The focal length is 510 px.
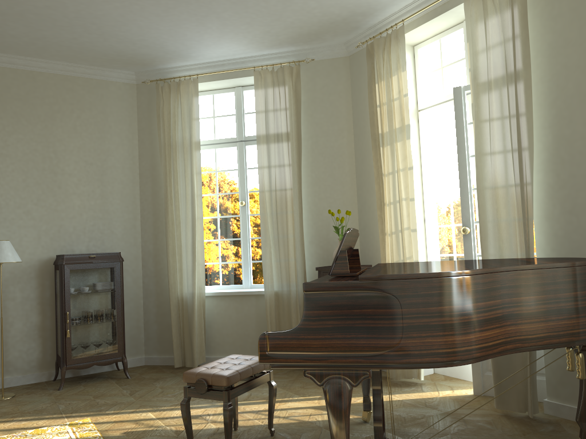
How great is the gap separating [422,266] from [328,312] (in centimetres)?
91

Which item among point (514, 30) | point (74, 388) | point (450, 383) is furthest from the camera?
point (74, 388)

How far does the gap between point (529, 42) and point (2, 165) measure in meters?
5.28

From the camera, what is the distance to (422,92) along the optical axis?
5.27m

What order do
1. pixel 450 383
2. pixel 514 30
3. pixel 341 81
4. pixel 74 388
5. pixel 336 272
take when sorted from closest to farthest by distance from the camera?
pixel 336 272, pixel 514 30, pixel 450 383, pixel 74 388, pixel 341 81

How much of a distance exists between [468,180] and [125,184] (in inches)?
158

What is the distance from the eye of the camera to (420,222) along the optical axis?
5213 millimetres

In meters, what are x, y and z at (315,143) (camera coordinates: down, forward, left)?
(-0.88, 5.83, -0.25)

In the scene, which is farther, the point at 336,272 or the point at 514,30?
the point at 514,30

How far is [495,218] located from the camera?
12.8ft

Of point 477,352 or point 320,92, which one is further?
point 320,92

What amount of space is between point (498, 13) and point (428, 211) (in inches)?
78.2

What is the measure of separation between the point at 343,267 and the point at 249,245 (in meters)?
3.46

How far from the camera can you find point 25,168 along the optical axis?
5659 millimetres

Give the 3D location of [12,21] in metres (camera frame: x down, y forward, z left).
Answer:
(-1.87, 4.80, 2.65)

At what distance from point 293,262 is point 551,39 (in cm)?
324

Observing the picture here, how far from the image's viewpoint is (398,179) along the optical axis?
4882 millimetres

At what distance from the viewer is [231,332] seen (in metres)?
5.96

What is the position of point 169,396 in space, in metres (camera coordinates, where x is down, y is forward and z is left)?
(1.66, 4.74, 1.15)

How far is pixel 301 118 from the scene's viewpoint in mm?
5883

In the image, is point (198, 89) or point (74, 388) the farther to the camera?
point (198, 89)

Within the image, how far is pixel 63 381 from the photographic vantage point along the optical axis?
17.1 ft

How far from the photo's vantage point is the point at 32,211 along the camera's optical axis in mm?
5666
